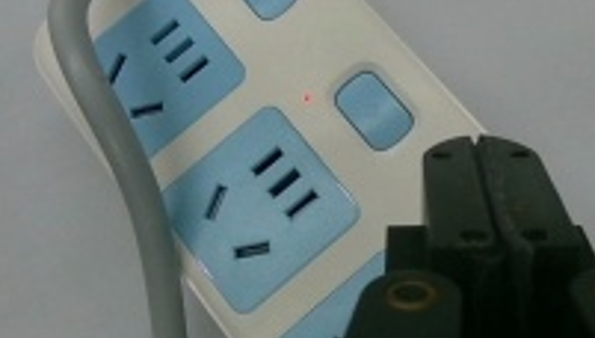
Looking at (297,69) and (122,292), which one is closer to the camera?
(297,69)

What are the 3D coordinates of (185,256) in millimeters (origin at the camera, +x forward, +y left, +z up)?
(146, 23, -19)

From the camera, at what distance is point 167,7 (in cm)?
16.1

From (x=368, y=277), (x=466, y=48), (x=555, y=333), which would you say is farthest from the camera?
(x=466, y=48)

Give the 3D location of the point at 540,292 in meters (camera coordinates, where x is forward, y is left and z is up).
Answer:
(0.074, -0.029, -0.015)

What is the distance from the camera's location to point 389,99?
5.53 inches

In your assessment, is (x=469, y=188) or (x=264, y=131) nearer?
(x=469, y=188)

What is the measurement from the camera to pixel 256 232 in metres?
0.14

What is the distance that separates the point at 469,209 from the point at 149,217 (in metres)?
0.07

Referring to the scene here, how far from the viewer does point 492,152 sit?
103 mm

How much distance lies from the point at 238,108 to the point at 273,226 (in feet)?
0.09

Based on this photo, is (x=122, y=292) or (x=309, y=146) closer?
(x=309, y=146)

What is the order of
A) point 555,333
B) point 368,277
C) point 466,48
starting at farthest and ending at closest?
point 466,48, point 368,277, point 555,333

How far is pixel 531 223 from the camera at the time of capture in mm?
79

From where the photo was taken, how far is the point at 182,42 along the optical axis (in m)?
0.16

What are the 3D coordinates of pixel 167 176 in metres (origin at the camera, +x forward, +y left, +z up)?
(0.151, 0.028, -0.002)

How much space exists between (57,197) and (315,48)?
8.9cm

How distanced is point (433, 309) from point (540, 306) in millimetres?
16

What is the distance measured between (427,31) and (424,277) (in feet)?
0.37

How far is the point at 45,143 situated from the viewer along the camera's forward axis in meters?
0.20

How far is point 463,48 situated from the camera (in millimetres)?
169

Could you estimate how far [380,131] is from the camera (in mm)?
139
